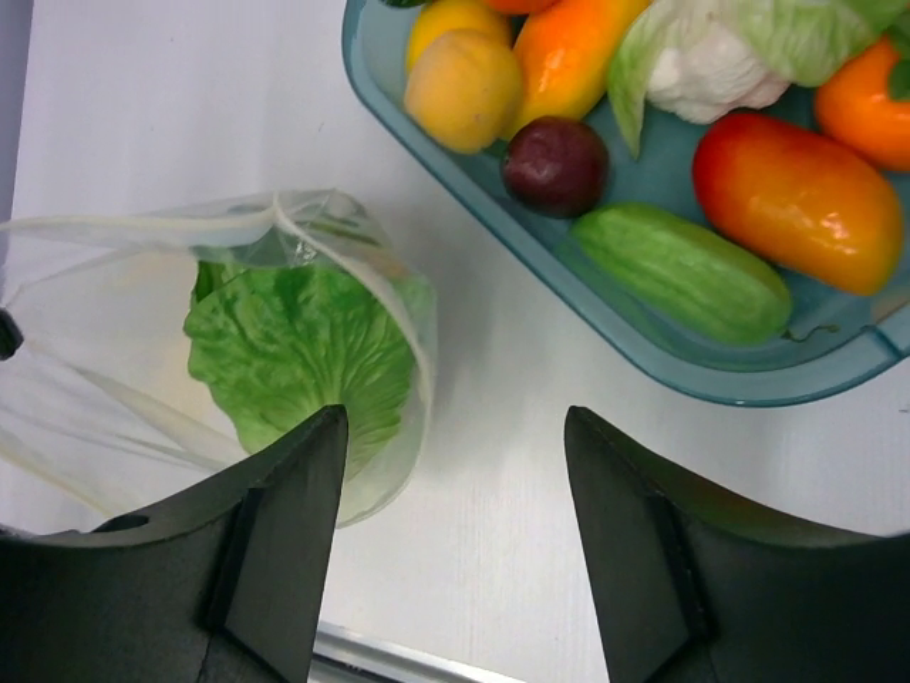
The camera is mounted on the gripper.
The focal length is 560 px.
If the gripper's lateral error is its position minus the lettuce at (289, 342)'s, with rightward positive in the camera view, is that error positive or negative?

positive

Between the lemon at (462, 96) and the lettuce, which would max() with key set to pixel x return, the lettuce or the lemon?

the lemon

